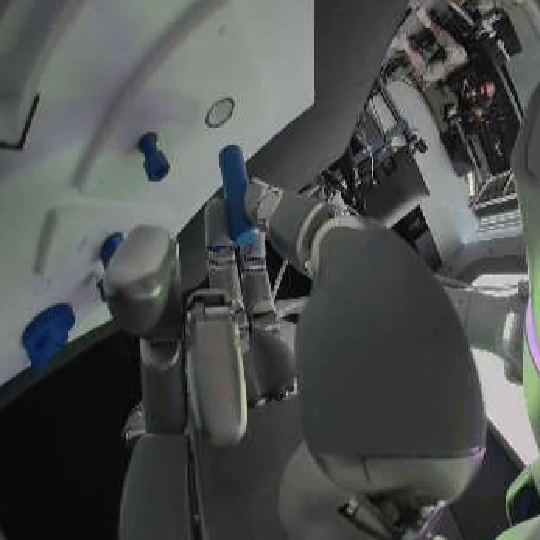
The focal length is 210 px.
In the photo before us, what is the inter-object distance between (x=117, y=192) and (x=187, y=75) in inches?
2.91

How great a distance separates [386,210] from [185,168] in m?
1.533

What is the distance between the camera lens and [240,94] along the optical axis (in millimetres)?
126

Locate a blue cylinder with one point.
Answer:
(235,193)

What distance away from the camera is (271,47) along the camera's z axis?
0.345 ft

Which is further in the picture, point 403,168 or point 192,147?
point 403,168

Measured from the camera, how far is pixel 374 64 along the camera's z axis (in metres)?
0.198

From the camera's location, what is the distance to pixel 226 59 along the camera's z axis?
9.5 cm

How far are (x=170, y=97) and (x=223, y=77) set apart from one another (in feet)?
0.109

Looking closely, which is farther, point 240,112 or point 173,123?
point 240,112

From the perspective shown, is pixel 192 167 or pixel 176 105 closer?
pixel 176 105

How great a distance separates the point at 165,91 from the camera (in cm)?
8.5

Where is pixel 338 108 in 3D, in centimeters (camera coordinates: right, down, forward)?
(9.4, -19.2, 26.2)

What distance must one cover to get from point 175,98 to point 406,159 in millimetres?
1587

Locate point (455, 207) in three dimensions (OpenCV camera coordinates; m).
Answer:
(2.696, -0.770, 2.256)

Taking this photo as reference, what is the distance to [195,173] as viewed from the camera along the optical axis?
17.2 cm

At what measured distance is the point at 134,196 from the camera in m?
0.134

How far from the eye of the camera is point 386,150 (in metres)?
1.248
